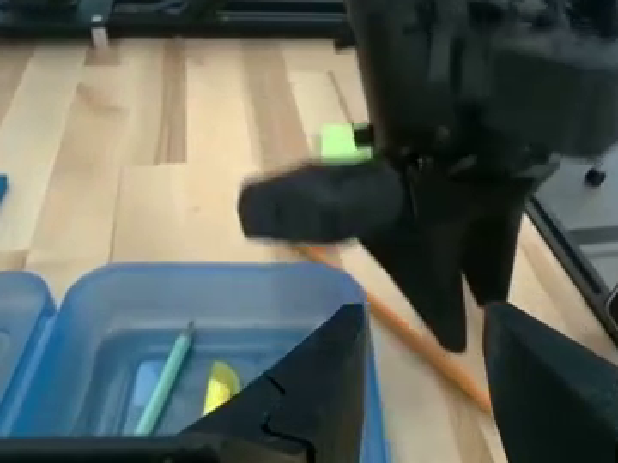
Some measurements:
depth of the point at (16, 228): 35.4cm.
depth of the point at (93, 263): 33.6cm.
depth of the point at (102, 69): 50.9cm.
